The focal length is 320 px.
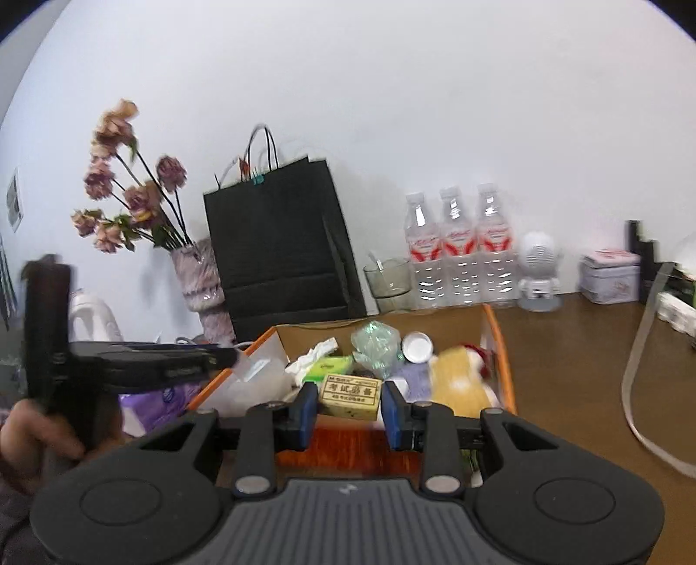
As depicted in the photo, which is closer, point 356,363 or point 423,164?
point 356,363

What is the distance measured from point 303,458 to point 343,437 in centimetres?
6.0

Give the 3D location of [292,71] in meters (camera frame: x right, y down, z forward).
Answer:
(-0.117, -0.493, 0.515)

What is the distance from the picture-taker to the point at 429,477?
0.194ft

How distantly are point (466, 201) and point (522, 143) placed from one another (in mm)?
159

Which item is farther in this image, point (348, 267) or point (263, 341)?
point (348, 267)

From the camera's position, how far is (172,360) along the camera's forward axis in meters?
0.178

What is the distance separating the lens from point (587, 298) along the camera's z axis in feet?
1.607

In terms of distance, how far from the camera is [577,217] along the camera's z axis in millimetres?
479

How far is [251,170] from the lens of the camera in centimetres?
60.2

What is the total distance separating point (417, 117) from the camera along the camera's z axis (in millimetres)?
500

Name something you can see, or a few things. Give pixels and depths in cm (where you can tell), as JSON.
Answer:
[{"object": "black paper bag", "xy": [278, 260], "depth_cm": 57.1}, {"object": "small yellow box", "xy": [350, 391], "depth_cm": 13.3}, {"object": "grey cable", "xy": [631, 369]}, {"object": "orange cardboard box", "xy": [500, 343], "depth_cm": 30.5}, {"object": "yellow plush toy", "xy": [457, 383], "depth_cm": 28.4}, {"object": "white cap", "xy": [417, 346], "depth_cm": 43.8}]

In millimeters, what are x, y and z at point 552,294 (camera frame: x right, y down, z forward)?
(365, -34, 503)

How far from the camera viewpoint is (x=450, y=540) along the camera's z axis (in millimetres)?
41

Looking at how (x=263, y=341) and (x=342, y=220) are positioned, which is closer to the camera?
(x=263, y=341)

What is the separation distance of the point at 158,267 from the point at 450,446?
3.221 feet

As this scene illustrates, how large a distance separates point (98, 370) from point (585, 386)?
45.2 cm

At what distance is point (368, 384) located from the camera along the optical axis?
135 mm
